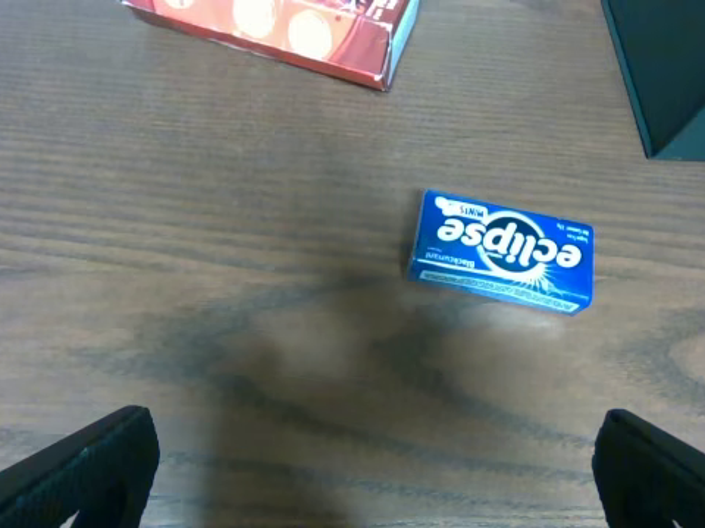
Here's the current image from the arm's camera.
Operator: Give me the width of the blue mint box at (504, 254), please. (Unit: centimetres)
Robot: 3.9
